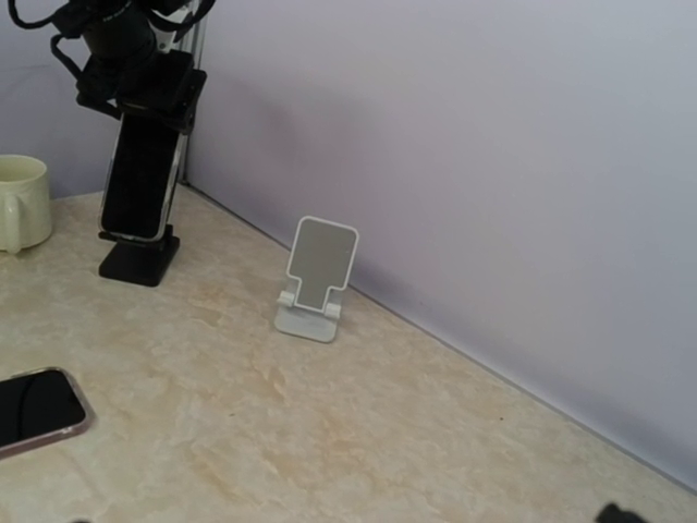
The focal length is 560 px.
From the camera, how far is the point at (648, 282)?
About 50.8 cm from the camera.
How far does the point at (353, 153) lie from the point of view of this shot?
Somewhere near 69.6 cm.
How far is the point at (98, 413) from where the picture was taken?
Looks like 41.8 cm.
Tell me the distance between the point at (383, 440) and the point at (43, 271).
Roughly 40.6 cm.
